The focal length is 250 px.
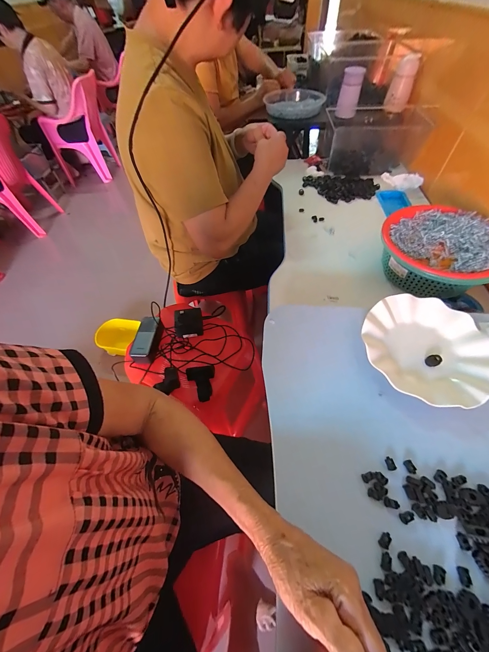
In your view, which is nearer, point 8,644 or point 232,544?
point 8,644

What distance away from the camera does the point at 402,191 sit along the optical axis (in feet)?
2.663

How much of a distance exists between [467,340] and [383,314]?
0.127m

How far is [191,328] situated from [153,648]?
585mm

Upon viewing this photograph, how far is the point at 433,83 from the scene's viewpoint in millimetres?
943

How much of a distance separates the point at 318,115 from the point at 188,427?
1.216 meters

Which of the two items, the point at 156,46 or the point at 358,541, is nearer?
the point at 358,541

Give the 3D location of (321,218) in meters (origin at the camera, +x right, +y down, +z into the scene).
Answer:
(0.226, -0.317, 0.732)

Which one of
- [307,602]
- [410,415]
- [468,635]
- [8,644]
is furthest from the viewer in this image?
[410,415]

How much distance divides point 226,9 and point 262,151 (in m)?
0.222

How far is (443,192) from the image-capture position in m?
0.770

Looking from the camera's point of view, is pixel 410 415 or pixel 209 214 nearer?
pixel 410 415

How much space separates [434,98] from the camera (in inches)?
36.81

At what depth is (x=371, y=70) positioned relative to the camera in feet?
3.396

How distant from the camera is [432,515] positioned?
0.283m

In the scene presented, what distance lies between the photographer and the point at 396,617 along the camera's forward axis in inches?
9.53

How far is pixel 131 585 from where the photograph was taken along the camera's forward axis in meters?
0.259

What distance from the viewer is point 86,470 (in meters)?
0.217

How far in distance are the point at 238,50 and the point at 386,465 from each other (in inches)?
62.75

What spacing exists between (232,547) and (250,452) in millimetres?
406

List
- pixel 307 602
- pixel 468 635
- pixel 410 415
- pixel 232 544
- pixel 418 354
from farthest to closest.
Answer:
1. pixel 232 544
2. pixel 418 354
3. pixel 410 415
4. pixel 468 635
5. pixel 307 602

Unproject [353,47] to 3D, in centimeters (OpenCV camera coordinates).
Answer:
(46.5, -119.5, 106.5)

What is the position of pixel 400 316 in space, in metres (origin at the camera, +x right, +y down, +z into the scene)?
(0.265, -0.015, 0.422)
